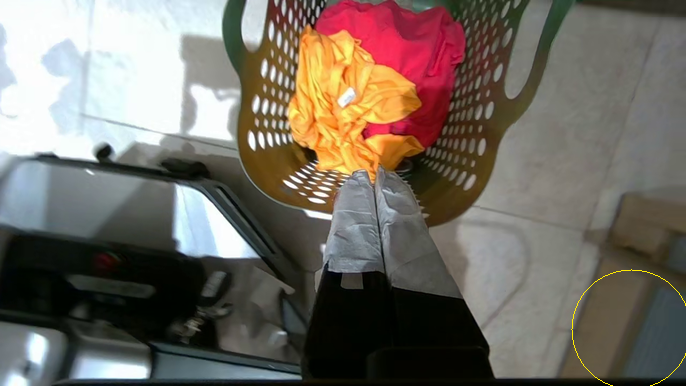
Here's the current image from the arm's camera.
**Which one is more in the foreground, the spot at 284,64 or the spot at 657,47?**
The spot at 284,64

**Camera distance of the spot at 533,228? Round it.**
64 cm

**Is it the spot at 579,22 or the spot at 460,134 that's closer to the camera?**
The spot at 460,134

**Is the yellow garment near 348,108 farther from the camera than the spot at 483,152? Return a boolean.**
True

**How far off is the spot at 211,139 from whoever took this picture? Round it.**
67 cm

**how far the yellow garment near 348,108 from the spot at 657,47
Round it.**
57 cm

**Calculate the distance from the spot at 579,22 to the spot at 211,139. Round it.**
71 cm

